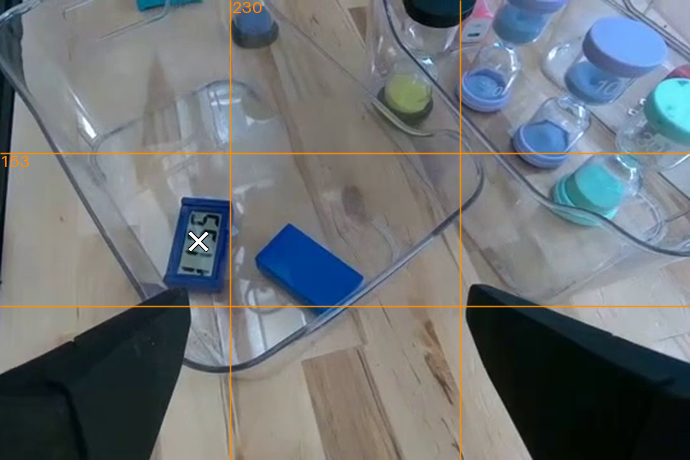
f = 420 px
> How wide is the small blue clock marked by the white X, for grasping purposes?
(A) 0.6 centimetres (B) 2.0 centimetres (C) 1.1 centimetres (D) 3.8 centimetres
(D) 3.8 centimetres
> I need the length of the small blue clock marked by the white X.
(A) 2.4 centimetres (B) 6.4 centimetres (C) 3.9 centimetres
(B) 6.4 centimetres
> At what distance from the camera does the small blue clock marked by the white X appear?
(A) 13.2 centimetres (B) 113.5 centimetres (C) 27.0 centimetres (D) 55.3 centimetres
(C) 27.0 centimetres
